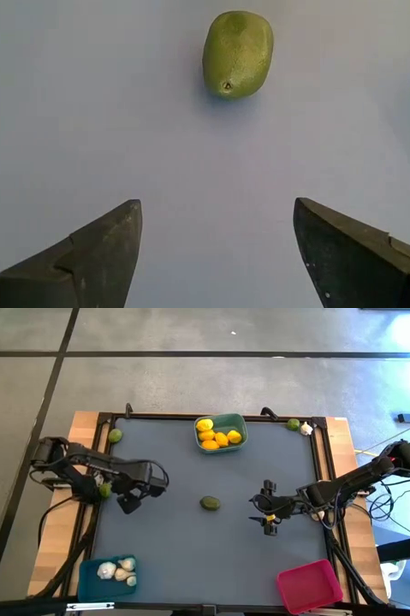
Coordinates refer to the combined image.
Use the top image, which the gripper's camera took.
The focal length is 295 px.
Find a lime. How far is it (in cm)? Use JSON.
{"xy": [237, 53], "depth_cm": 19.8}
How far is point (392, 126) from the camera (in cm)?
23.3
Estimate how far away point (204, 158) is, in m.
0.21
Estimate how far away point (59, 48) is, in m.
0.25
